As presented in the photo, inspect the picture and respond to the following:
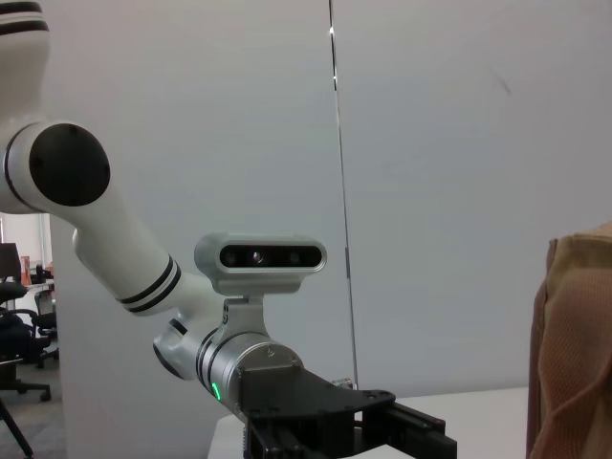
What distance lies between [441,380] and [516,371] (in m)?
0.11

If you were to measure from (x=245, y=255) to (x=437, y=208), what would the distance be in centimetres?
51.4

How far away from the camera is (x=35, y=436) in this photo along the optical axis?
2234 millimetres

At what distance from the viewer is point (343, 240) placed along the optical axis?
0.81 m

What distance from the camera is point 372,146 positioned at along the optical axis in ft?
2.66

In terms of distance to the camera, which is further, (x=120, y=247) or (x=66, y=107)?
(x=66, y=107)

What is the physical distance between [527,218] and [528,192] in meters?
0.04

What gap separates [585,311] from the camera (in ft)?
0.98

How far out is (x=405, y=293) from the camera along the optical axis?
32.29 inches

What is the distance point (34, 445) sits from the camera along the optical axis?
2147 millimetres

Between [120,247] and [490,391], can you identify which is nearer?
[120,247]

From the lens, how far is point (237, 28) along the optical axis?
31.62 inches

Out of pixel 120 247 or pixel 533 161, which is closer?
pixel 120 247

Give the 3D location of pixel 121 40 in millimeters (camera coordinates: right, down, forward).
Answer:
(-260, -260, 797)

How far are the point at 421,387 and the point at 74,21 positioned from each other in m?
0.70

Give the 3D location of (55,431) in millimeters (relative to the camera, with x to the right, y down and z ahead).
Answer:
(-995, 779, 2267)

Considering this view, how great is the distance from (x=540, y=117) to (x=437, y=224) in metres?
0.21

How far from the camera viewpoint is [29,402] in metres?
2.67

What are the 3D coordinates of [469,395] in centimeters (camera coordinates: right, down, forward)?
(21.7, 22.9, 81.0)

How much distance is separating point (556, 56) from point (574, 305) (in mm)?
622

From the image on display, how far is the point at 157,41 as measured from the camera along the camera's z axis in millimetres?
799
